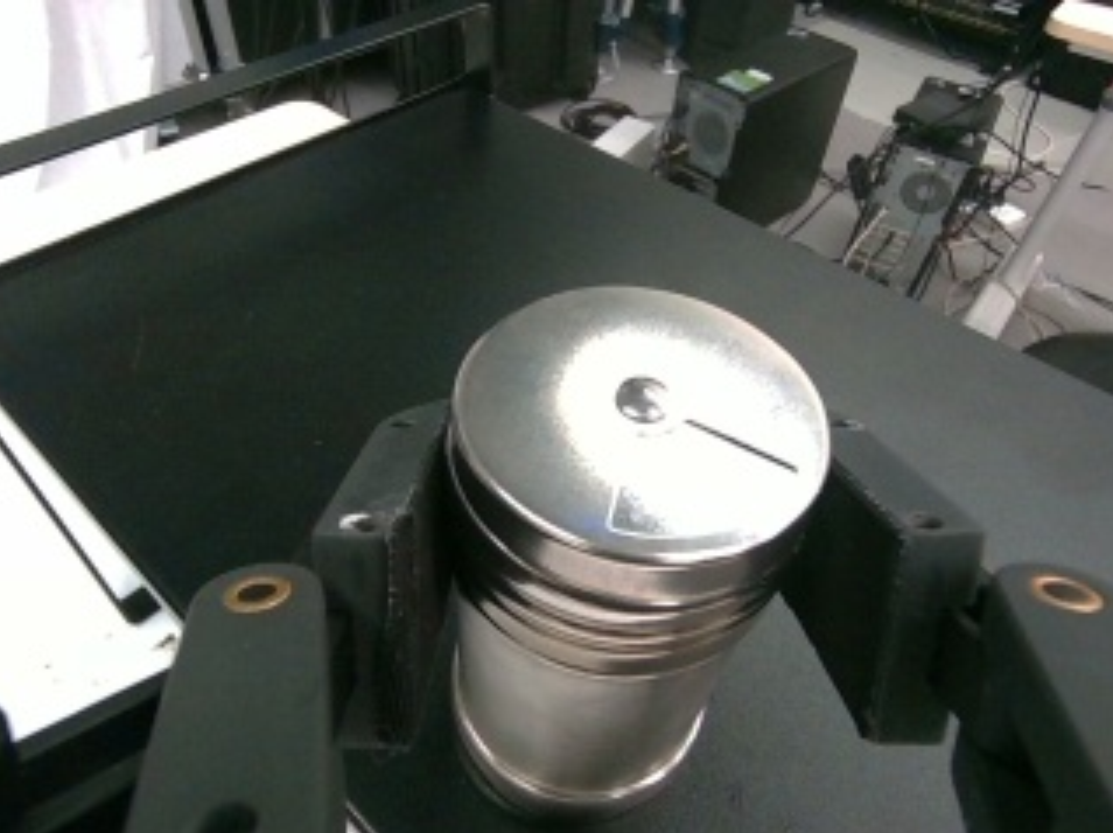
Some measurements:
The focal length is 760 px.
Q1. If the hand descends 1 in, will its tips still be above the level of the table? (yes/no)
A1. Yes

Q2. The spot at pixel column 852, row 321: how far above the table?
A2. Approx. 0.0 in

